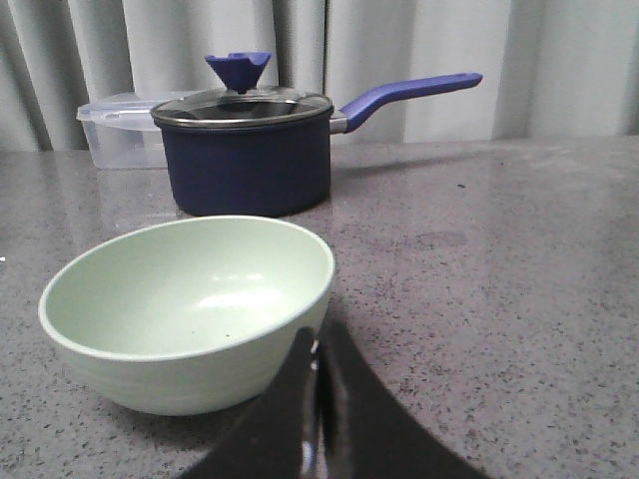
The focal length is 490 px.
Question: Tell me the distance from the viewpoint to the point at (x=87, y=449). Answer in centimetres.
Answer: The depth is 21.1 centimetres.

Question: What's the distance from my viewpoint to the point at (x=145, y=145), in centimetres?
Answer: Close to 59.1 centimetres.

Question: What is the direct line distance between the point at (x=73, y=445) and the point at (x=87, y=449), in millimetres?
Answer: Around 7 millimetres.

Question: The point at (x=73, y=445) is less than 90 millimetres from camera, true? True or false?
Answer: False

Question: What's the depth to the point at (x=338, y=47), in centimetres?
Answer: 62.8 centimetres, roughly.

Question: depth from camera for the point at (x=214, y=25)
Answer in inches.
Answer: It's about 26.0 inches away.

